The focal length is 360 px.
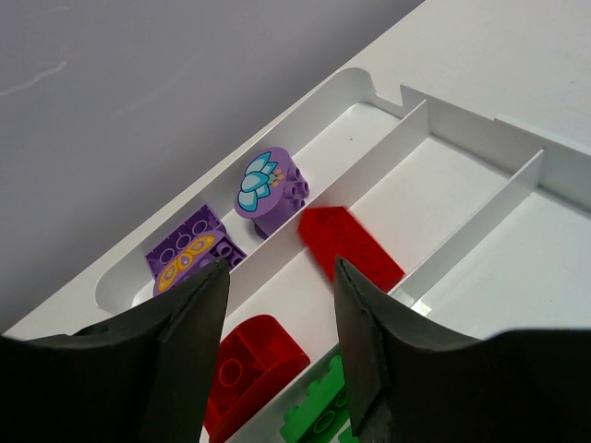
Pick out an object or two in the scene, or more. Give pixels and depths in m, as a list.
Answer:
- green brick (319, 415): 0.162 m
- red sloped brick (349, 244): 0.207 m
- tray (452, 185): 0.231 m

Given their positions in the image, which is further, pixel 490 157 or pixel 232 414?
pixel 490 157

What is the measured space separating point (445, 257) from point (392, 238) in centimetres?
4.2

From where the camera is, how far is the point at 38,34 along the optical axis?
0.844 ft

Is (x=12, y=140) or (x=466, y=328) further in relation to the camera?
(x=12, y=140)

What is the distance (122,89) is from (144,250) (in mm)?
141

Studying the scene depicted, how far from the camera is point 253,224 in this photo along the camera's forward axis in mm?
282

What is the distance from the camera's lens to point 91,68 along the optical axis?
0.285 m

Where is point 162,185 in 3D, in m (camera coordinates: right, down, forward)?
(-0.138, -0.042, 0.371)

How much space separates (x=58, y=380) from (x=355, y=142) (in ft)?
0.870

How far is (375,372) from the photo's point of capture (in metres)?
0.074

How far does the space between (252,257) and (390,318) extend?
0.496ft

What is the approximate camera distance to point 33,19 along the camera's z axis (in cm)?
25.2

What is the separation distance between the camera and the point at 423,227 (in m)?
0.224

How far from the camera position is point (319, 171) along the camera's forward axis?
11.22 inches

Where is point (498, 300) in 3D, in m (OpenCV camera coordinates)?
(0.105, 0.038, 0.185)

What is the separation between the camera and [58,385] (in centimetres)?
4.8

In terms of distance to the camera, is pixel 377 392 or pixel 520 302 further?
pixel 520 302
